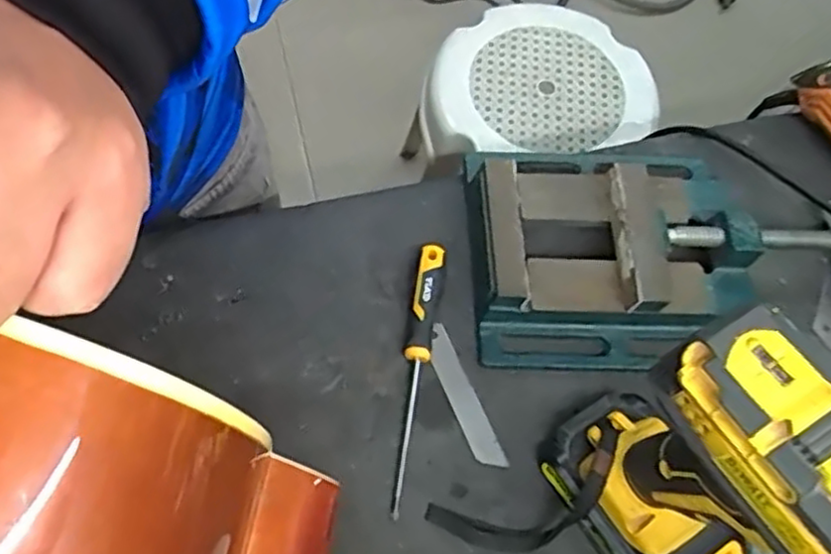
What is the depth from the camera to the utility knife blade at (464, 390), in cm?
45.7
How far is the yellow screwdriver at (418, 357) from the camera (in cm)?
44.9
